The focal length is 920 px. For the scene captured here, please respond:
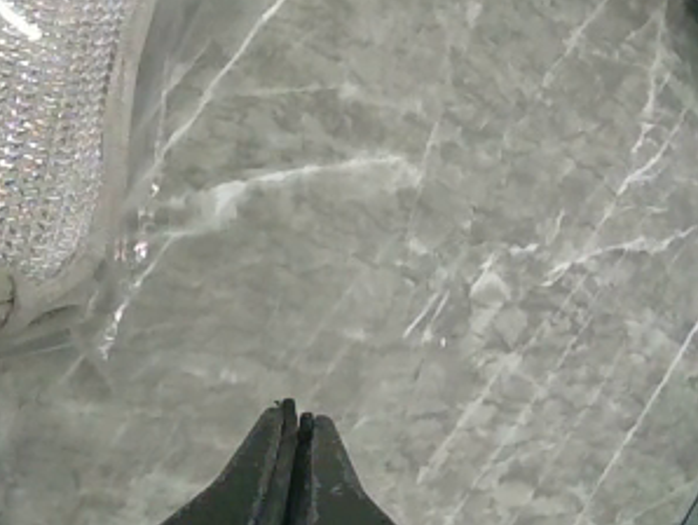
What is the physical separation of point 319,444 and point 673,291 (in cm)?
40.7

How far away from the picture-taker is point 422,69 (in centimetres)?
36.8

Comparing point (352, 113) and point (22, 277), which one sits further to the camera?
point (352, 113)

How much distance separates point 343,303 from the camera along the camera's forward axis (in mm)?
350

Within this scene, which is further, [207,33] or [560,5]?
[560,5]

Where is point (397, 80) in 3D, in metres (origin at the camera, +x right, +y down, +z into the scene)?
(0.019, -0.070, 0.361)

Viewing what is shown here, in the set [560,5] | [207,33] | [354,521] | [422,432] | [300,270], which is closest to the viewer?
[354,521]

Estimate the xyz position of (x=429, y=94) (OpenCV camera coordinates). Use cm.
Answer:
(3.2, -6.6, 37.2)

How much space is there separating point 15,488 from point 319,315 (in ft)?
0.409

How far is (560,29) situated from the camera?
42.0cm

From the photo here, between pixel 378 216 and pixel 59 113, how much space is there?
16.3 centimetres

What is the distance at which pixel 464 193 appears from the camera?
38.8 centimetres

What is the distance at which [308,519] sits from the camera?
9.6cm

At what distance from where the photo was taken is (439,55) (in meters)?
0.374

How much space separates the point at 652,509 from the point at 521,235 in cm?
19.1

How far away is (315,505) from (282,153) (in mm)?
240

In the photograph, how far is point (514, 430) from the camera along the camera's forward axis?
418 millimetres

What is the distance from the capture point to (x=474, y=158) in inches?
15.35

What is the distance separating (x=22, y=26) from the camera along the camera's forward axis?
0.211 meters

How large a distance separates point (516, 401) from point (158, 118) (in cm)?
21.4

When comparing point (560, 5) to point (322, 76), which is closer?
point (322, 76)

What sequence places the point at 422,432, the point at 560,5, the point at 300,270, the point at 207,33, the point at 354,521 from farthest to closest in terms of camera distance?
the point at 560,5, the point at 422,432, the point at 300,270, the point at 207,33, the point at 354,521

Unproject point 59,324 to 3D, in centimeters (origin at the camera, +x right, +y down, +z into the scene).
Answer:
(-7.6, 1.6, 24.0)
